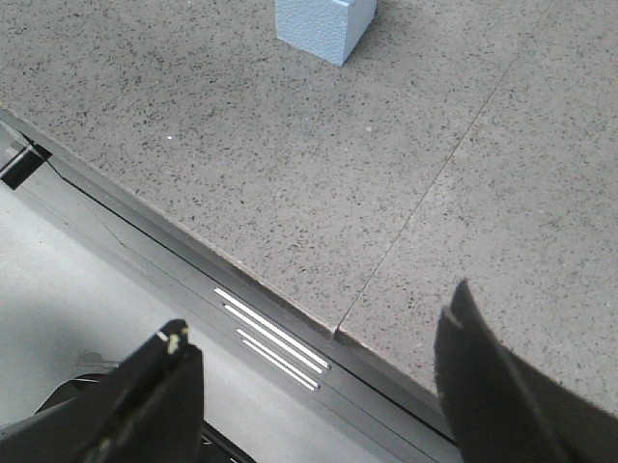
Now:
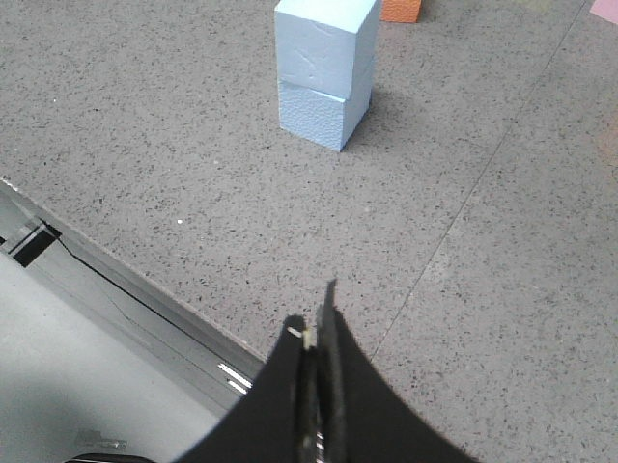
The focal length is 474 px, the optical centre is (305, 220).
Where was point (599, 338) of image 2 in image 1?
[602, 262]
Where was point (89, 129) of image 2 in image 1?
[70, 36]
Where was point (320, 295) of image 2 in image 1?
[317, 217]
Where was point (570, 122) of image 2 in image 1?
[589, 39]
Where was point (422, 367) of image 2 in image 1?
[420, 289]
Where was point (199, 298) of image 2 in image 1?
[192, 217]
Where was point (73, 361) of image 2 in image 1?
[72, 287]
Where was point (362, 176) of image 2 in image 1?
[365, 92]
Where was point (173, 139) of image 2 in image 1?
[161, 49]
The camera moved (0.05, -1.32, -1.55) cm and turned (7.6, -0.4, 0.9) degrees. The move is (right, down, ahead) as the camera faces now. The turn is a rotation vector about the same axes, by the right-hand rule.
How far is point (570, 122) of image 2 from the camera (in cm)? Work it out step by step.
In image 1: (589, 39)
Lens distortion: small
Corrected for the turn = (589, 39) rotated by (-7.6, 0.4, -0.9) degrees = (580, 103)
Shift in y = 103 - 122 = -19 px
Pixels from centre = 103 - 220 = -117 px
Depth = (focal length * move down - pixels from centre * move ahead) / shift = (474 * (-1.32) - (-117) * (-1.55)) / (-19) = (-625.68 - 181.35) / (-19) = -807.03 / (-19) = 42.5 cm
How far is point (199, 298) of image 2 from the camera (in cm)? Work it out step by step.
In image 1: (192, 217)
Lens distortion: small
Corrected for the turn = (192, 217) rotated by (-7.6, 0.4, -0.9) degrees = (195, 282)
Shift in y = 282 - 298 = -16 px
Pixels from centre = 282 - 220 = 62 px
Depth = (focal length * move down - pixels from centre * move ahead) / shift = (474 * (-1.32) - 62 * (-1.55)) / (-16) = (-625.68 - (-96.1)) / (-16) = -529.58 / (-16) = 33.1 cm
